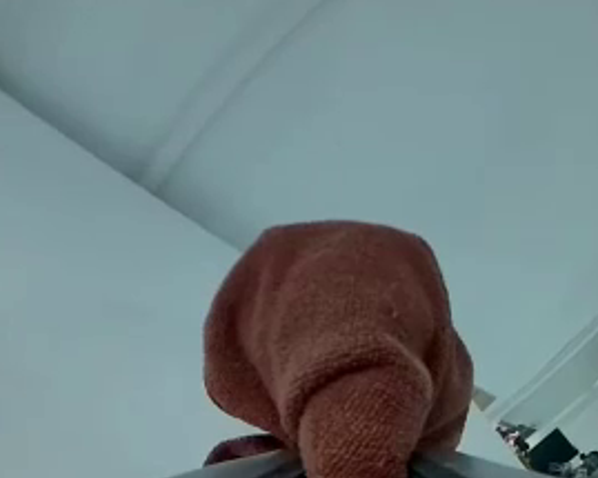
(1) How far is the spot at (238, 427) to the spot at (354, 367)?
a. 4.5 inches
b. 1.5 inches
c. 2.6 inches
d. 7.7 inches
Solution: d
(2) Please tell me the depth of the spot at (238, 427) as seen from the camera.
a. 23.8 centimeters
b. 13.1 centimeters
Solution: a
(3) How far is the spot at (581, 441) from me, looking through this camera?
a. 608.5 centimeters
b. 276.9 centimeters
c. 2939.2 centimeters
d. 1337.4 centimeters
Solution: b
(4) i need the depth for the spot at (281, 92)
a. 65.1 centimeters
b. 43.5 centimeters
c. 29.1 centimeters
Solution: b
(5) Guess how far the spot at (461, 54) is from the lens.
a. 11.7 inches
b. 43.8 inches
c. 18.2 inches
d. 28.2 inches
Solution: c
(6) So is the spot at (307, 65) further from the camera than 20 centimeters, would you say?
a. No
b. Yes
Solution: b
